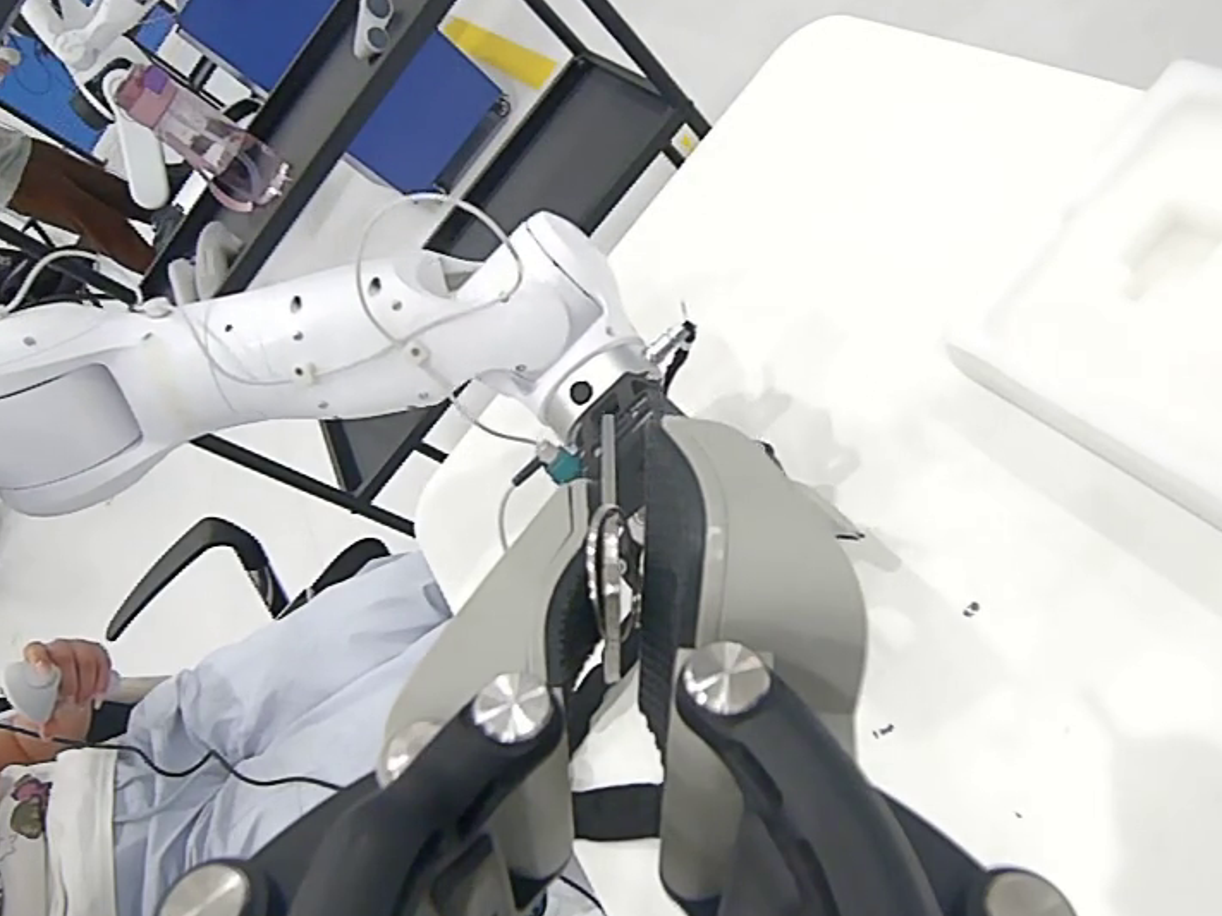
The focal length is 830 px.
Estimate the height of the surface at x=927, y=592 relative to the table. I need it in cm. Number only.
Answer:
0.0
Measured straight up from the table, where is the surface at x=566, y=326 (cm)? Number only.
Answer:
16.6
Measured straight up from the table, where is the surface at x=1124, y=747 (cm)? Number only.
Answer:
0.0
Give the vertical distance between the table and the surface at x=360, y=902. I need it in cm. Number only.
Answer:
40.7
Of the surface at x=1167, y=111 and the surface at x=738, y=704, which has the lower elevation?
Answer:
surface at x=1167, y=111
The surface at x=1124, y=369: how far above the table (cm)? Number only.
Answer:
3.4
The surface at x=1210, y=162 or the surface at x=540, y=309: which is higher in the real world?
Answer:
surface at x=540, y=309
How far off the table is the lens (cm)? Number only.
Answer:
45.3
